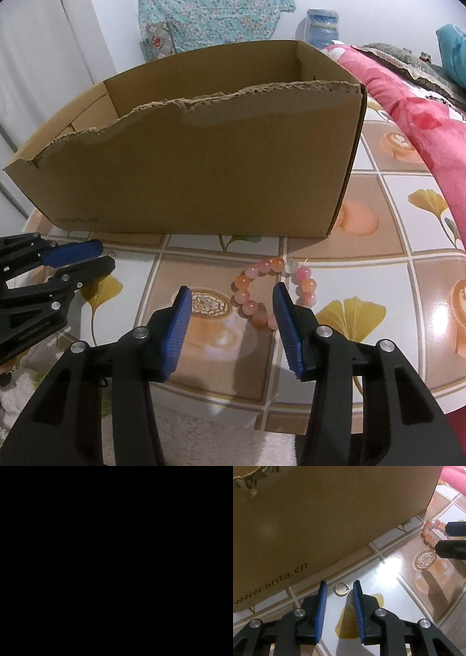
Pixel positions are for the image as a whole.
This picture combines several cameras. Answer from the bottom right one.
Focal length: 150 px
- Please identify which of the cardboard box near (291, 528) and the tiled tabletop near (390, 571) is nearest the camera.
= cardboard box
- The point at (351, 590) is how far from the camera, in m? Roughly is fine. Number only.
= 0.13
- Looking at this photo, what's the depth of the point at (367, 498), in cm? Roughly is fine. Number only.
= 10
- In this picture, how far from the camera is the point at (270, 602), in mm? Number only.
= 120
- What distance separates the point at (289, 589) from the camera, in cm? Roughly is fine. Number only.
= 13
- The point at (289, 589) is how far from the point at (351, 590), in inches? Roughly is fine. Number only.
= 2
